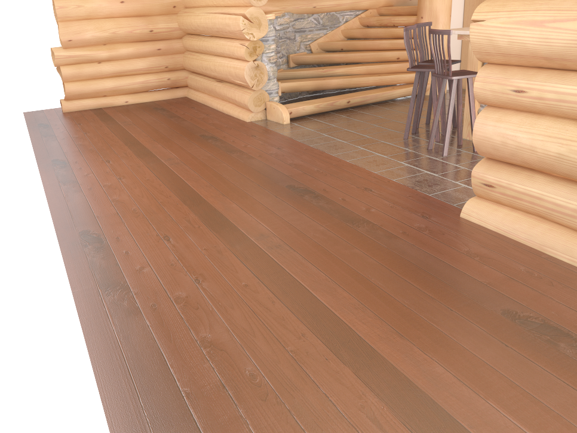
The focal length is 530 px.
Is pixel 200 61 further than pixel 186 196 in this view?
Yes

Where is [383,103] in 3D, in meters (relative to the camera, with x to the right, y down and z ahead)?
(1.58, -1.87, 8.77)

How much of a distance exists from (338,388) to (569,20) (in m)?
2.55

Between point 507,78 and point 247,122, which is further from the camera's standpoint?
point 247,122

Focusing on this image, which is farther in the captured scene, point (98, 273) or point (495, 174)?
point (495, 174)

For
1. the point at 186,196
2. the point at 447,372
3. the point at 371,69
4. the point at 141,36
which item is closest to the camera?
the point at 447,372

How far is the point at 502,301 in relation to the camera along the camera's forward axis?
3.10 m

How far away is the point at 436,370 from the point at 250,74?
19.7 feet

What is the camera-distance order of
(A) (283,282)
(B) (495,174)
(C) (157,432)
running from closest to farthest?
1. (C) (157,432)
2. (A) (283,282)
3. (B) (495,174)

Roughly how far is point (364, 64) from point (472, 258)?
635cm

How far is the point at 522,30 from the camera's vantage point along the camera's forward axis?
3.47m

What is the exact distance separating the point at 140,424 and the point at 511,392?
1.67 metres

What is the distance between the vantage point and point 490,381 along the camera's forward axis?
2.48m

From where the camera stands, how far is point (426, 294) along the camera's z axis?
321cm

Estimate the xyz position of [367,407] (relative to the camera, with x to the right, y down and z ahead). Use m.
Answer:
(0.35, 0.85, 2.37)

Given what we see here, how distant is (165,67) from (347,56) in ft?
11.7

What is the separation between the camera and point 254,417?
2347 millimetres

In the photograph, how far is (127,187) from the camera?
5.44 meters

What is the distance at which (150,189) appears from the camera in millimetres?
5326

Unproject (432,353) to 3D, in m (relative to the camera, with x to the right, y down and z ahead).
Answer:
(0.73, 0.69, 2.69)

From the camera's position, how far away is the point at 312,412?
2359mm

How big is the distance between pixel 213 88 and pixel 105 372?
23.5 ft

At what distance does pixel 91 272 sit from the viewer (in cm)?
372
